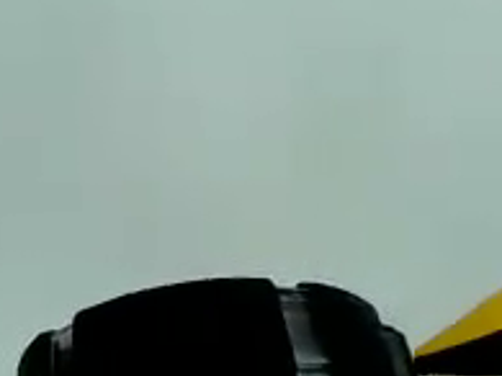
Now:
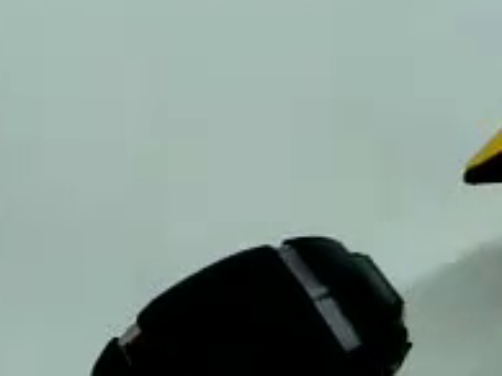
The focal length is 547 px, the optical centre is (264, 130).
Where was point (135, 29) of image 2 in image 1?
[247, 32]
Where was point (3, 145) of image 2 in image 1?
[70, 107]
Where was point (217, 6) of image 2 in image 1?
[341, 33]
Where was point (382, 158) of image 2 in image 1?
[467, 234]
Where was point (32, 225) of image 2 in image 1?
[67, 193]
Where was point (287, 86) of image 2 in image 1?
[388, 131]
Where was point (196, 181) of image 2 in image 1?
[258, 202]
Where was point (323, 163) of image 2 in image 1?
[401, 222]
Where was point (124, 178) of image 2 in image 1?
[182, 177]
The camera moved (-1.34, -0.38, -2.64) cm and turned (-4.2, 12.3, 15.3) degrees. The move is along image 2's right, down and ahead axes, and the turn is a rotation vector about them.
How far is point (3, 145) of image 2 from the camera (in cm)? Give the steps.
In image 1: (70, 107)
Lens distortion: too large to triangulate
Depth by eye: about 23.5 cm
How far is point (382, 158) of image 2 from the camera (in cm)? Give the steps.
In image 1: (467, 234)
Lens distortion: too large to triangulate
Depth by eye: about 29.0 cm
